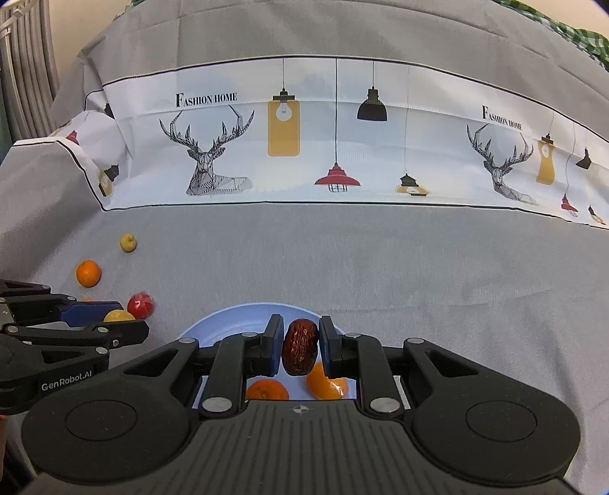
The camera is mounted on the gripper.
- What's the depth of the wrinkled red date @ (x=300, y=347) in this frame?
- Maybe 12.3 centimeters.
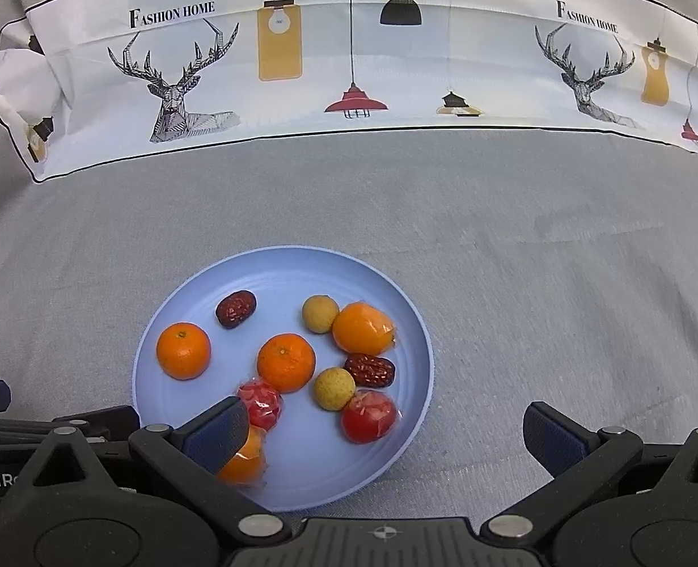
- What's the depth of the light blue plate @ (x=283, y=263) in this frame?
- Maybe 33.4 centimeters.
